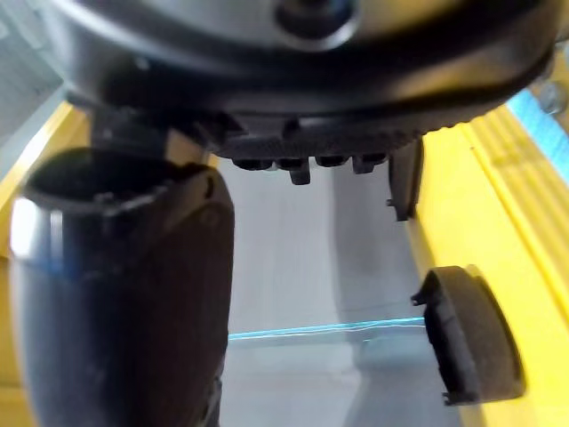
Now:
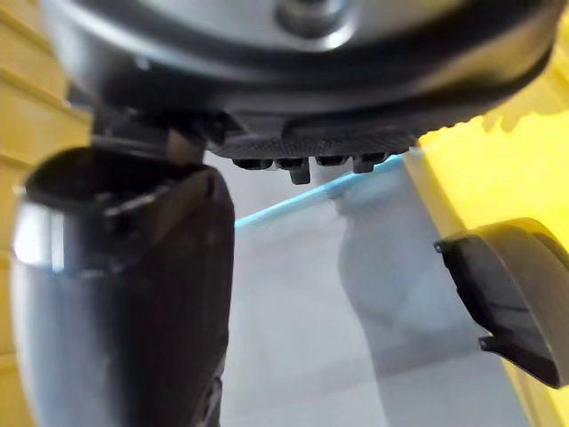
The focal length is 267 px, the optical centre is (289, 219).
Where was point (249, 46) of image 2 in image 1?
moved
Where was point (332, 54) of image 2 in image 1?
moved
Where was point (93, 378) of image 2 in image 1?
moved
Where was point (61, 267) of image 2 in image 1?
moved
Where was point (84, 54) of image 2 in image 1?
moved
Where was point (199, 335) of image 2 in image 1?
on the gripper
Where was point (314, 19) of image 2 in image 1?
moved
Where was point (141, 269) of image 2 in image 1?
on the gripper
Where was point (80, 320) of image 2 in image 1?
moved
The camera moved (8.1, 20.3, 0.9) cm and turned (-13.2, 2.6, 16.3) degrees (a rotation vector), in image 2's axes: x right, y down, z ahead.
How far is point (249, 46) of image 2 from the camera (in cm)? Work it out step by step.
Match in image 1: it moved, so can't triangulate
Depth by eye ≈ 4.6 cm
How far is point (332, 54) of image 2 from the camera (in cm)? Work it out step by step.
Match in image 1: it moved, so can't triangulate
Depth by eye ≈ 4.7 cm
